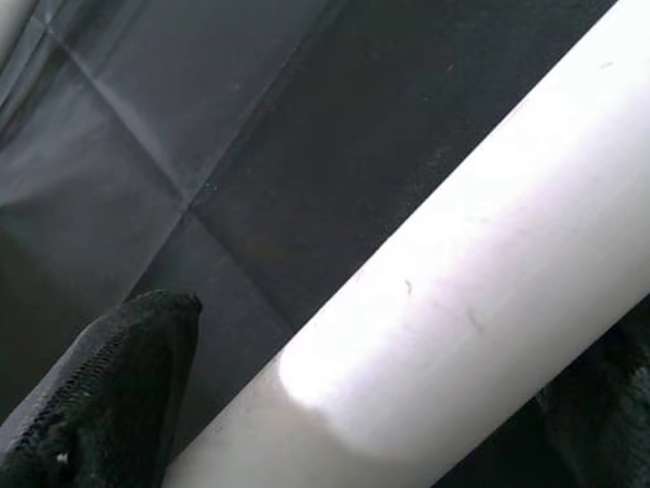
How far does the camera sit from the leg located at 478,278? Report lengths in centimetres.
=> 6.9
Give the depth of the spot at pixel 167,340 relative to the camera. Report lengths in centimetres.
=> 8.1
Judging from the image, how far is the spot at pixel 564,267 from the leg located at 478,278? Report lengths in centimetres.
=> 1.1
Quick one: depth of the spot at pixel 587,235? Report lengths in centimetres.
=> 6.8
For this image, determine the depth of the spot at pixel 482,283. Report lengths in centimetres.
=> 6.9
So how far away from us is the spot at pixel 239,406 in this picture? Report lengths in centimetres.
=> 8.2
